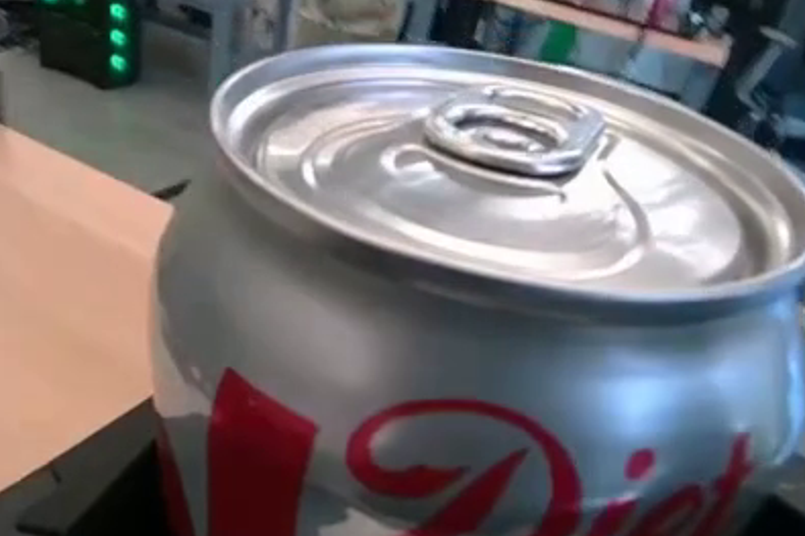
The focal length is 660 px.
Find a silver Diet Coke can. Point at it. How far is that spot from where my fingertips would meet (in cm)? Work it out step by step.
Where the fingertips would meet: at (407, 418), depth ≈ 10.9 cm
Silver Diet Coke can: at (376, 412), depth ≈ 5.7 cm
Ahead = object depth - fingertip depth = 5.7 - 10.9 = -5.2 cm
Right of the fingertips ≈ -0.8 cm
Down from the fingertips ≈ -0.9 cm
Straight-line distance = √(ahead² + right² + down²) = √((-5.2)² + (-0.8)² + (-0.9)²) = 5.3 cm
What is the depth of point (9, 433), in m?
0.209
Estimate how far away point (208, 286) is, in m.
0.065
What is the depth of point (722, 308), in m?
0.063
